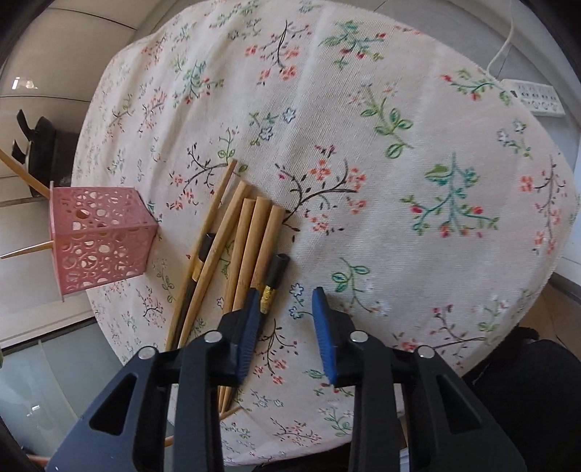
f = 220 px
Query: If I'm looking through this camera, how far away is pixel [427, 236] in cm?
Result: 9.8cm
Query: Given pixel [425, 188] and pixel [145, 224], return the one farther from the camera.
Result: Pixel [145, 224]
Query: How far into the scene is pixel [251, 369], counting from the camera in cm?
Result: 15.8cm
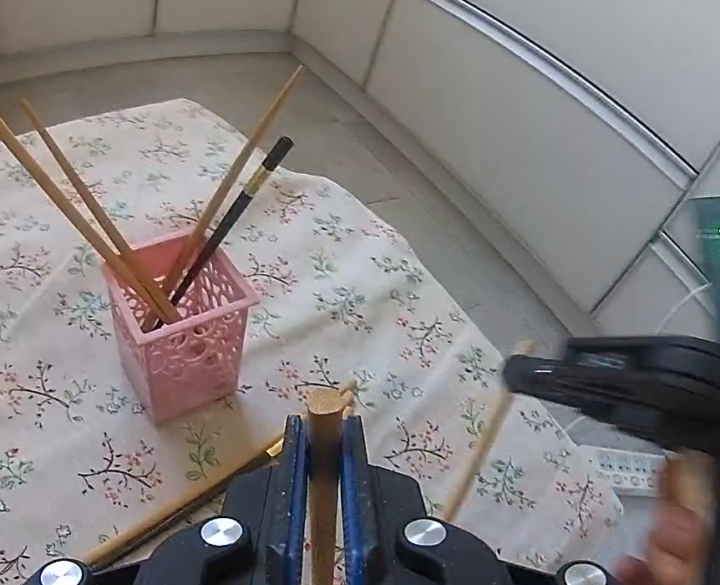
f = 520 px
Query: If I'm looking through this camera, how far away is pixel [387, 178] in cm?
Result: 109.4cm
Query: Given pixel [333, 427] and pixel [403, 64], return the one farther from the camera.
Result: Pixel [403, 64]
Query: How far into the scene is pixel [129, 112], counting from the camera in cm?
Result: 54.6cm
